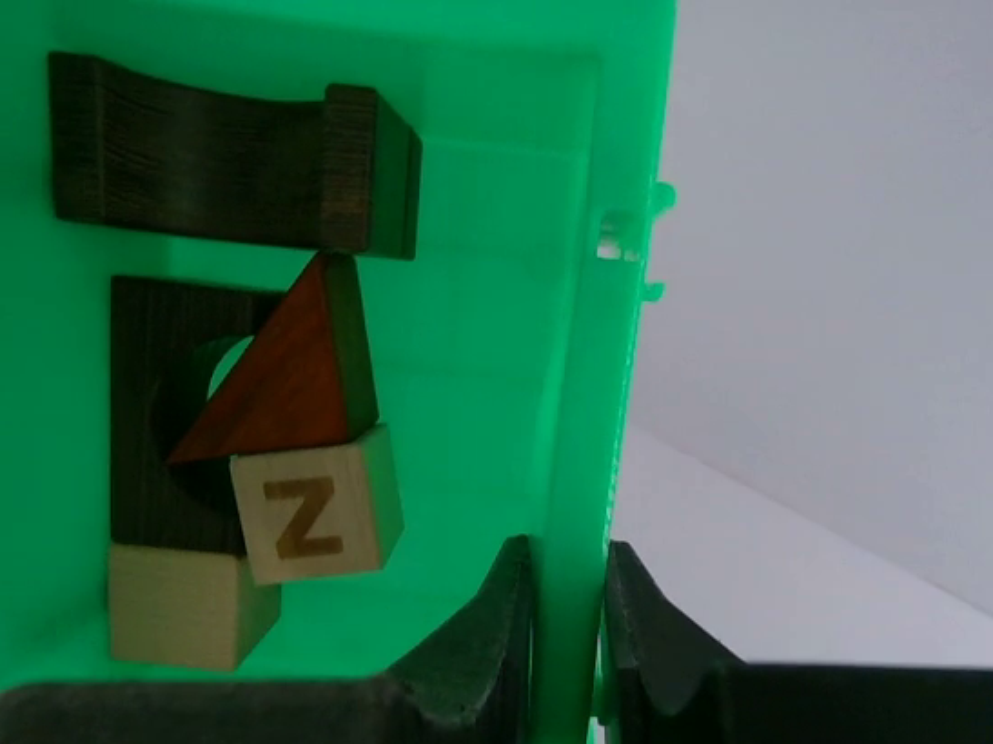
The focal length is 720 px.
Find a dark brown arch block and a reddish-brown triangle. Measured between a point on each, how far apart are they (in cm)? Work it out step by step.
Dark brown arch block: at (231, 169), depth ~ 16.3 cm
Reddish-brown triangle: at (284, 371), depth ~ 16.5 cm
Difference in the image plane ~ 4.8 cm
Depth difference = 16.5 - 16.3 = 0.2 cm
Total distance = sqrt(difference in the image plane**2 + depth difference**2) = sqrt(4.8**2 + 0.2**2) = 4.8 cm
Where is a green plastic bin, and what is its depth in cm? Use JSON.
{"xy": [511, 218], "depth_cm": 19.8}
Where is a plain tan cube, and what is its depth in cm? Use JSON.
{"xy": [184, 608], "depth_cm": 18.2}
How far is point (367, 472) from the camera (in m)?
0.168
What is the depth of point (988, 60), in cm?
36.4
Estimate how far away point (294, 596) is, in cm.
21.7
